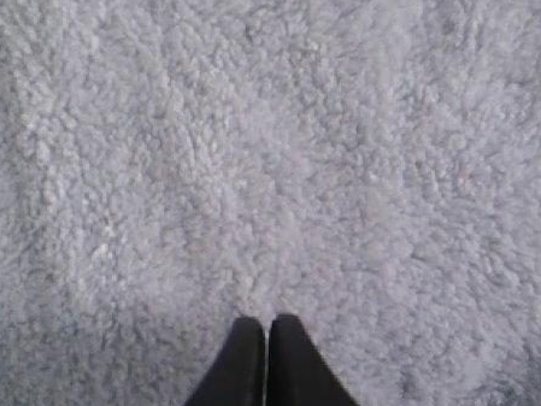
Operator: distance camera the point at (x=58, y=240)
Robot: Seen from the camera, the point at (x=58, y=240) lies at a depth of 13.6 cm.
Operator: What's the depth of the point at (x=256, y=309) in this frame?
Robot: Along the camera's viewing axis, the point at (x=256, y=309) is 13.4 cm out.
Operator: How far from the camera would you say the point at (x=115, y=309) is?
Robot: In camera coordinates, the point at (x=115, y=309) has a depth of 13.6 cm.
Operator: How far from the camera would you say the point at (x=95, y=71) is?
Robot: From where the picture was taken, the point at (x=95, y=71) is about 13.3 cm away.
